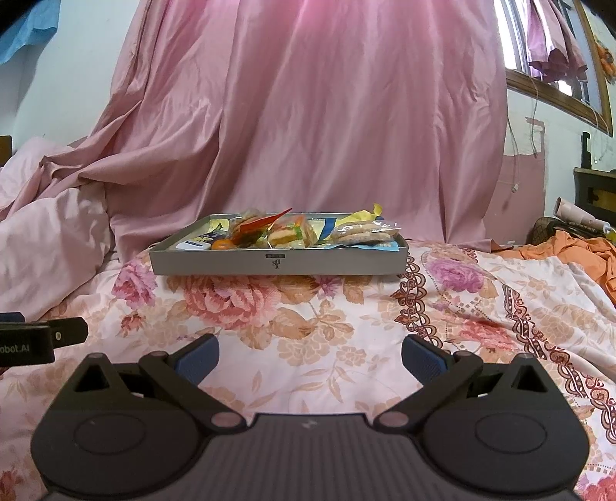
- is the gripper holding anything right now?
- no, there's nothing between its fingers.
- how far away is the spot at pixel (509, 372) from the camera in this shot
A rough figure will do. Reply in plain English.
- Around 7 centimetres.
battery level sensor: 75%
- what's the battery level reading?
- it's at 75%
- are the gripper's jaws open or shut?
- they're open, with a wide gap between them.
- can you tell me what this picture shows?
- a grey tray of packaged items sits on a floral sheet with pink fabric hanging behind it, and a black gripper is in the foreground.
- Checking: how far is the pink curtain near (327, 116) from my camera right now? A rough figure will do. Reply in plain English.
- Somewhere near 56 centimetres.
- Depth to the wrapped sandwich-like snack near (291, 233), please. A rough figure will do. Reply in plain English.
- The camera is 35 centimetres from the wrapped sandwich-like snack near (291, 233).
